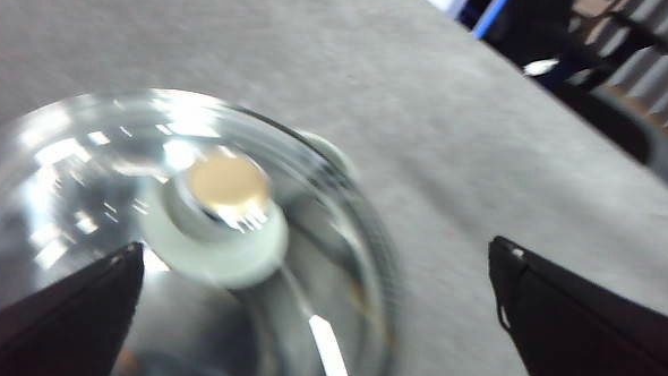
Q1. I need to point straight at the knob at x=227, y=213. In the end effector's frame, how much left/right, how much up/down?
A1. left by 4.1 cm; down by 3.6 cm

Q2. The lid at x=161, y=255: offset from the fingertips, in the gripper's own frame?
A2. left by 7.3 cm; down by 5.8 cm; forward by 9.4 cm

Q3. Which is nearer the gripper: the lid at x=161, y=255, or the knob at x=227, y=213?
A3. knob

